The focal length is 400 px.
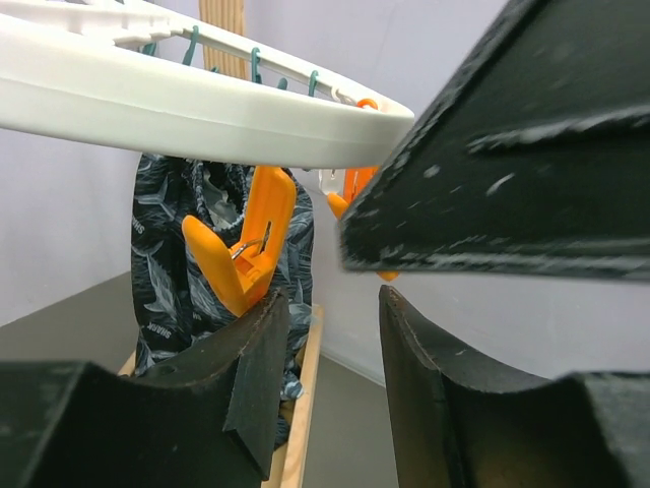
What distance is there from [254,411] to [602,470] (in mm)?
75

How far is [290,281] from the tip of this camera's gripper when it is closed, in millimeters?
281

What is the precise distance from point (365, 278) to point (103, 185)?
19.35 inches

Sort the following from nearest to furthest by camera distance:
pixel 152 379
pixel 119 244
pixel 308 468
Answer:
pixel 152 379, pixel 308 468, pixel 119 244

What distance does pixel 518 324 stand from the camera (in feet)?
1.548

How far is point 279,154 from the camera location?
0.087 m

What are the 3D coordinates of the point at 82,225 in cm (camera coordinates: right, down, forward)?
(-43.1, -3.4, 68.4)

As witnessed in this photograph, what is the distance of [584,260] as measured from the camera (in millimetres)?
66

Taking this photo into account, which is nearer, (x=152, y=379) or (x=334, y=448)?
(x=152, y=379)

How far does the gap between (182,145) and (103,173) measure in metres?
0.725

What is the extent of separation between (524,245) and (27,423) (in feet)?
0.241

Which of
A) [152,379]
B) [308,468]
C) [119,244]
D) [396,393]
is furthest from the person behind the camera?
[119,244]

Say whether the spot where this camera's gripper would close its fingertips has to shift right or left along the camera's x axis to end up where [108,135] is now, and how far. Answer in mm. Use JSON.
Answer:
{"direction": "left", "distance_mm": 41}

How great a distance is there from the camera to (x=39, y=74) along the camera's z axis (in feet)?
0.207

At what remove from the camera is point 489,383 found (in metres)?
0.062

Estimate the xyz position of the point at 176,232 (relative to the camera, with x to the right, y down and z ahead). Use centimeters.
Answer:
(-15.0, -1.2, 38.6)

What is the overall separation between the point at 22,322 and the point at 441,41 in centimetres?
71.9

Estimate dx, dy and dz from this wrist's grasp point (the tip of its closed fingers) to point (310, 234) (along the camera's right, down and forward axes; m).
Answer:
(-0.023, -0.031, 0.297)

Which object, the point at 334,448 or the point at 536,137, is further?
the point at 334,448

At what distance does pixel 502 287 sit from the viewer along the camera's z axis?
0.469m

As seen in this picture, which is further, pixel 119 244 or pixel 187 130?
pixel 119 244

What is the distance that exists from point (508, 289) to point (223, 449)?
0.459 m

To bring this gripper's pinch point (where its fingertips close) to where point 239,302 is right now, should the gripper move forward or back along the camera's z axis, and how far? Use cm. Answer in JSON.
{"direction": "back", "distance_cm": 3.7}

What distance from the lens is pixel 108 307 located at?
668 mm

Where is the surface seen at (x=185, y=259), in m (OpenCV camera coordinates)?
(-0.147, 0.015, 0.403)

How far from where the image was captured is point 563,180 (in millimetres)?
68

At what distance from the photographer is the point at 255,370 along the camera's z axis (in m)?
0.092
